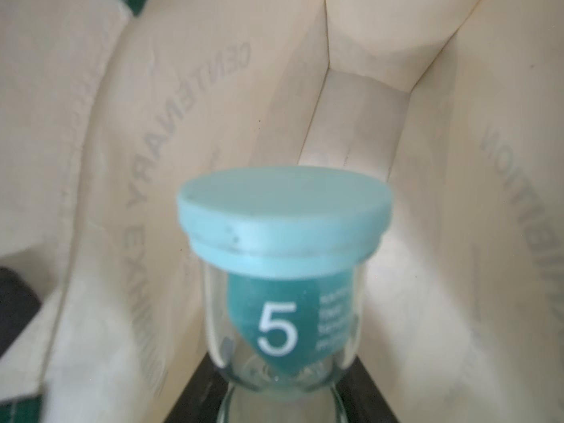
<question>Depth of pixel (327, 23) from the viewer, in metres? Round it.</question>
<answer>0.19</answer>
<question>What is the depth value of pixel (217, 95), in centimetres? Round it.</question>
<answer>12</answer>
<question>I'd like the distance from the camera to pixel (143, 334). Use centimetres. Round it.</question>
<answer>12</answer>
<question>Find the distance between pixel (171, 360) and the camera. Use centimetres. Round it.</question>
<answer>15</answer>
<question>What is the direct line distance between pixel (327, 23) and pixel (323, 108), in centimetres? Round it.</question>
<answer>8</answer>
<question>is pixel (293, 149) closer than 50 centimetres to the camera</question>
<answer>Yes</answer>
